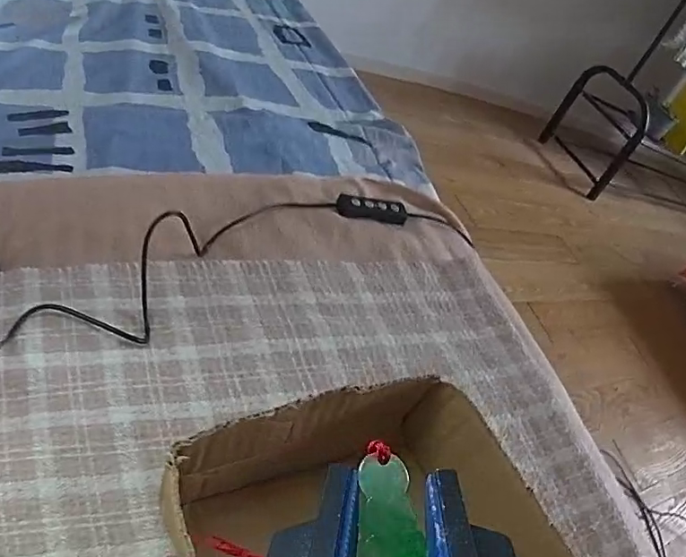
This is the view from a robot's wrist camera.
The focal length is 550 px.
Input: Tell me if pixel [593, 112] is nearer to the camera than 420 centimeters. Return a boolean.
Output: True
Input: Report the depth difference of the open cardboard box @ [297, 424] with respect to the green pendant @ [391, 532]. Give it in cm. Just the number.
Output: 16.2
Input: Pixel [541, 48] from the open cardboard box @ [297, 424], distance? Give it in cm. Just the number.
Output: 195.7
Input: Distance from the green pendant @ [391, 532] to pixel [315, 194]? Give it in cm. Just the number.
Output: 41.5
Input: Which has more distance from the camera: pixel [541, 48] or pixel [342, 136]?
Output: pixel [541, 48]
